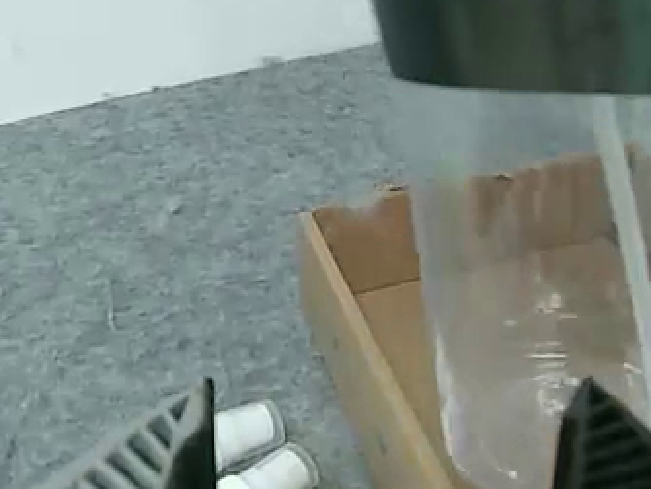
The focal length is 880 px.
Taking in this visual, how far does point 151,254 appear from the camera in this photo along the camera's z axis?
0.379 metres

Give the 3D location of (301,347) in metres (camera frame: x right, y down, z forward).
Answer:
(-0.009, 0.040, 0.335)

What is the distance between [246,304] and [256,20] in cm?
22.1

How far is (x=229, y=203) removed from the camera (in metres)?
0.409

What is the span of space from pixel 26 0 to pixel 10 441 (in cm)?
25.8

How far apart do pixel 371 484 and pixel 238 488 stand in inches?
1.82

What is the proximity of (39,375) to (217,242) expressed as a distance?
0.102m

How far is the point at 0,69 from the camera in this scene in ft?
1.557

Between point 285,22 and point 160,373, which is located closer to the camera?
point 160,373

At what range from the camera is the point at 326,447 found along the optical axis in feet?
0.965

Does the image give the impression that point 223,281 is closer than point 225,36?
Yes

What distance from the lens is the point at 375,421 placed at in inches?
10.91

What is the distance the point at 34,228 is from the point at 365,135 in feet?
0.563

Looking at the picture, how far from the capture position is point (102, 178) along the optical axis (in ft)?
1.376

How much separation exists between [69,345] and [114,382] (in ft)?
0.087

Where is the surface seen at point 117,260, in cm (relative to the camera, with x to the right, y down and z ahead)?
(-8.9, 0.7, 37.5)

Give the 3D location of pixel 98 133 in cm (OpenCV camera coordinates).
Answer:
(-11.5, -5.6, 44.5)

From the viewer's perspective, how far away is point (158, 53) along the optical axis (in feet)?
1.651

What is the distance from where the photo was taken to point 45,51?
47.8cm

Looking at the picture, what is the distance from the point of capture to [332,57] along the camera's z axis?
504 mm
